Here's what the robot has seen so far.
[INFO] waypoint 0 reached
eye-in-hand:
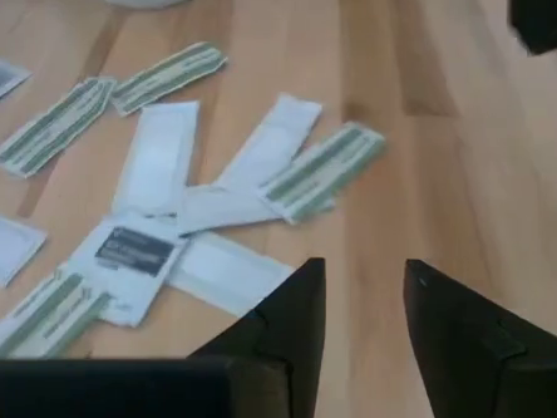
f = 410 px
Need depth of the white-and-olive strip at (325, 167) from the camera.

Around 24.8 centimetres.

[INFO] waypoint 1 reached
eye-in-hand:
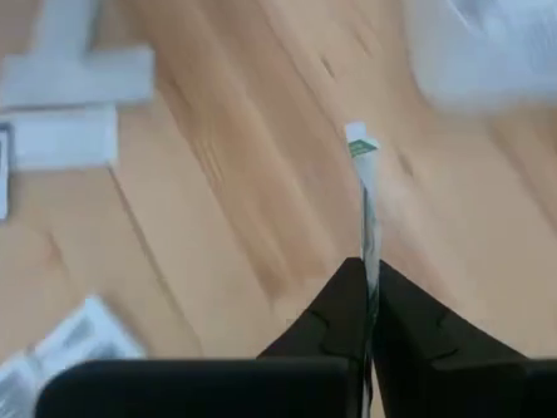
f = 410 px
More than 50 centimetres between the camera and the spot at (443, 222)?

no

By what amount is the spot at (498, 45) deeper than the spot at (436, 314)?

Around 15.4 centimetres deeper.

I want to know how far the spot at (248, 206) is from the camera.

The spot at (248, 206) sits about 23.1 centimetres away.

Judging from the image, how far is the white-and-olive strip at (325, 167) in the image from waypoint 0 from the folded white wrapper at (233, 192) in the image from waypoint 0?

Looks like 5.8 centimetres.

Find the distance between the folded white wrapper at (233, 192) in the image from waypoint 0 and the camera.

I'd say 24.1 centimetres.

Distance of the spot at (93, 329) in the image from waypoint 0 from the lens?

The camera is 20.5 centimetres from the spot at (93, 329) in the image from waypoint 0.

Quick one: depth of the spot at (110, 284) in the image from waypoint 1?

The spot at (110, 284) in the image from waypoint 1 sits about 23.1 centimetres away.

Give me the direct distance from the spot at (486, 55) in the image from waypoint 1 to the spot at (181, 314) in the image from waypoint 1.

Straight line: 22.7 centimetres.

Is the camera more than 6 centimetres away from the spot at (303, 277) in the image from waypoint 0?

yes

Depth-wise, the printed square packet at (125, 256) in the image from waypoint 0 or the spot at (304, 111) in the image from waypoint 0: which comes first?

It's the printed square packet at (125, 256) in the image from waypoint 0.

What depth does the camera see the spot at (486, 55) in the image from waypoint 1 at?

22.4 centimetres or so.

